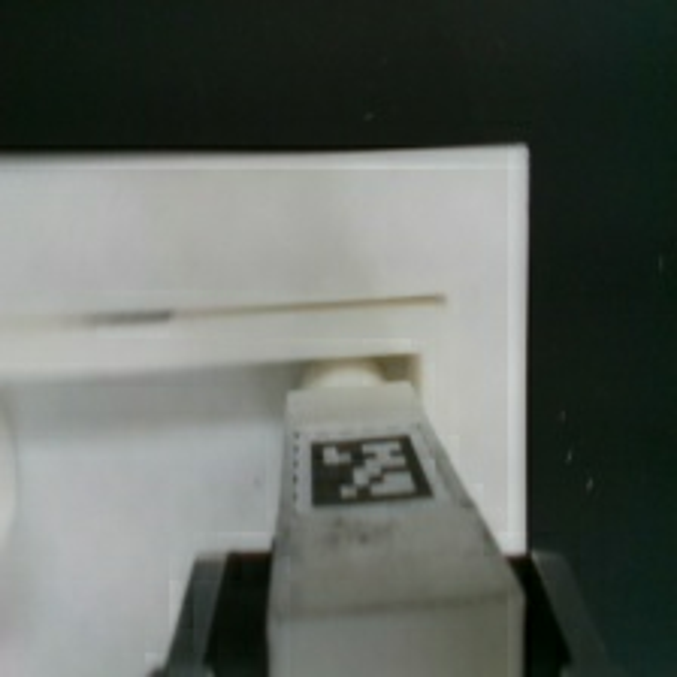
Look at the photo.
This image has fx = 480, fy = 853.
camera to point (x=572, y=403) distance pls
around 15.7 cm

Distance of point (x=101, y=497) from the lens?
around 15.0 cm

i need the depth for point (x=194, y=131)
around 14.4 cm

